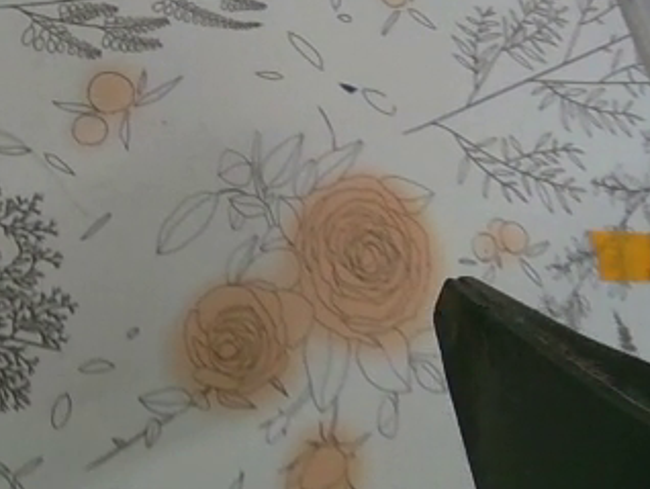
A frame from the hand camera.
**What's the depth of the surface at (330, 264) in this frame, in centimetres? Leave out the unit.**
21.0

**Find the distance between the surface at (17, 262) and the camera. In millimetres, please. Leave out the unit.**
173

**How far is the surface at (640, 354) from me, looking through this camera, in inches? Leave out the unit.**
9.9

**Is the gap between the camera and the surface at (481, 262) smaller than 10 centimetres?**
Nope

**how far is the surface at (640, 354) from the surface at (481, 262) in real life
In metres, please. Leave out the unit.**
0.059

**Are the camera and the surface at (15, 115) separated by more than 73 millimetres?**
Yep

